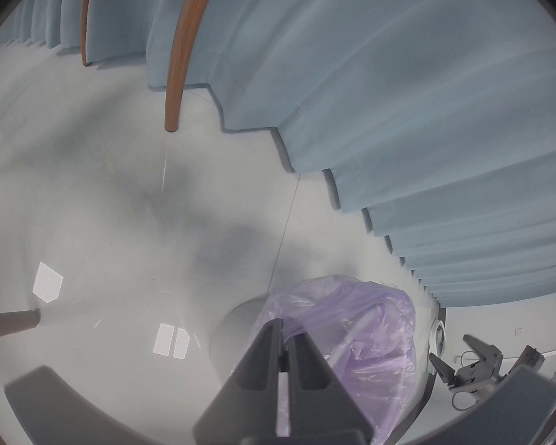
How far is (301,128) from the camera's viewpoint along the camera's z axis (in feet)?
1.165

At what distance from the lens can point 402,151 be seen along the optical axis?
12.70 inches

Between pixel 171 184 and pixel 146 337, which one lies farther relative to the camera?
pixel 171 184

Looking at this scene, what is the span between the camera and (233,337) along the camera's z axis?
0.270m

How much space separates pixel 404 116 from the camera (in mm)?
229

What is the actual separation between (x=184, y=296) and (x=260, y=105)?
1.206ft

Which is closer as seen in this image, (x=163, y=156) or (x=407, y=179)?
(x=163, y=156)

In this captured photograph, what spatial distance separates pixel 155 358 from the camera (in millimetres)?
192

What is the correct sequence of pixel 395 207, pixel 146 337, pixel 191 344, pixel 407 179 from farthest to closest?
1. pixel 395 207
2. pixel 407 179
3. pixel 191 344
4. pixel 146 337

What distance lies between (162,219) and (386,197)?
0.470 meters

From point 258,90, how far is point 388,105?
0.208 meters

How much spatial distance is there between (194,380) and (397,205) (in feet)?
2.261

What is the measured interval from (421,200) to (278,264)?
469 mm

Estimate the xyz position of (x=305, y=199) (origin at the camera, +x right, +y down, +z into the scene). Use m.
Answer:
(0.074, -0.062, 0.460)

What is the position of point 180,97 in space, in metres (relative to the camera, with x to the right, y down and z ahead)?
(-0.157, -0.204, 0.225)

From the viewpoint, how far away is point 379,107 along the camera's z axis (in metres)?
0.222

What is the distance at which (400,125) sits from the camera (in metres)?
0.280

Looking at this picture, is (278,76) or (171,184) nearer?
(278,76)

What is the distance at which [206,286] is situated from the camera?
0.900 feet

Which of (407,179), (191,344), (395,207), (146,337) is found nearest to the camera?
(146,337)

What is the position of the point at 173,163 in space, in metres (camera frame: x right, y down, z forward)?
(-0.194, -0.111, 0.286)

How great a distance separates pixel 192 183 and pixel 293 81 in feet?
0.846

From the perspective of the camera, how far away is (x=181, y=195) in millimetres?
286
